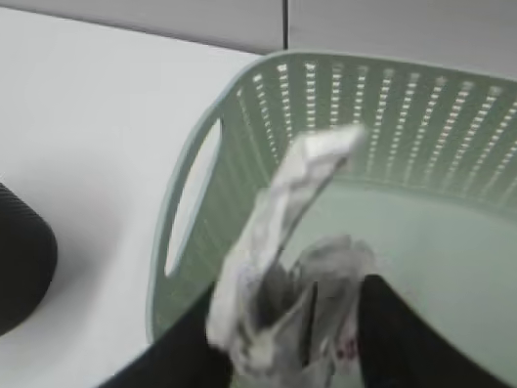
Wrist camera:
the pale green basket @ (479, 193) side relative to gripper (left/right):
Right.
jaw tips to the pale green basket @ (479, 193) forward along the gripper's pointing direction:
13 cm.
